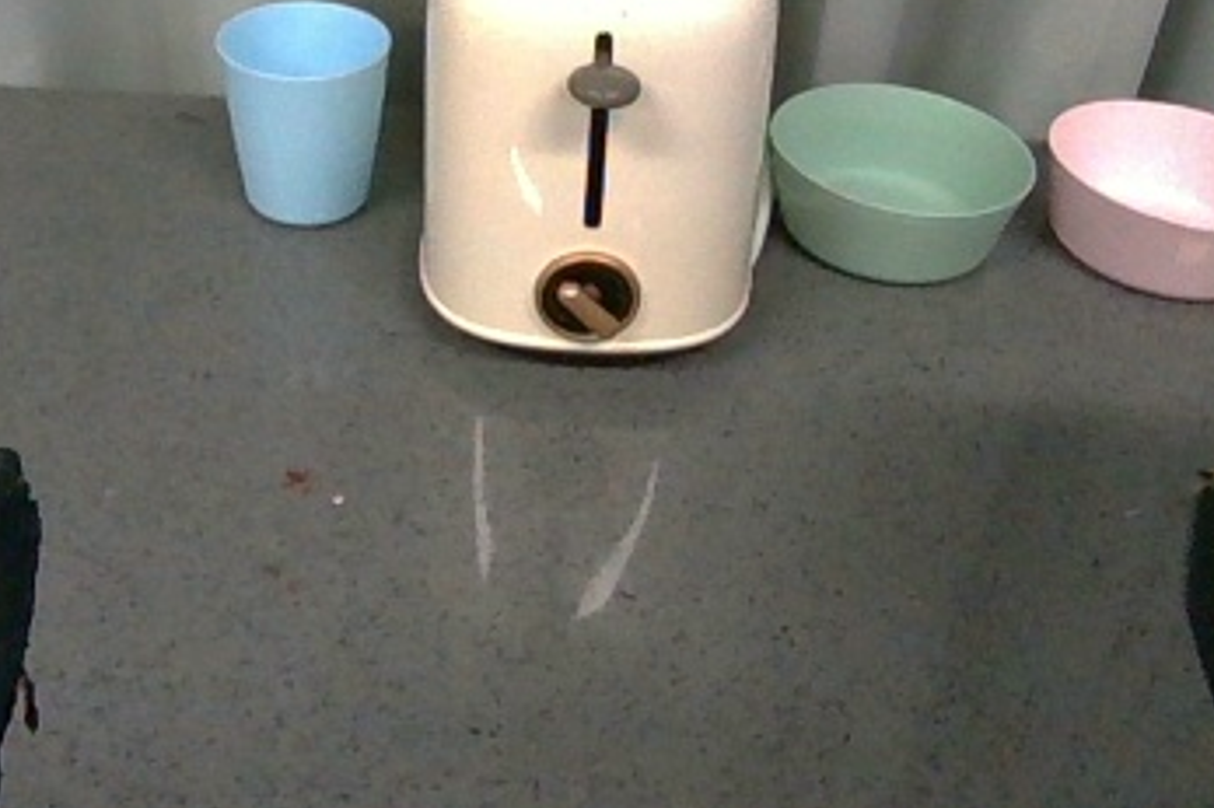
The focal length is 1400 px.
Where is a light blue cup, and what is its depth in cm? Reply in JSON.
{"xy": [299, 173], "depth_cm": 62.6}
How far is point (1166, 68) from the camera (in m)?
0.730
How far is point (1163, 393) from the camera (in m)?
0.560
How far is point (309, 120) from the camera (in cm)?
60.9
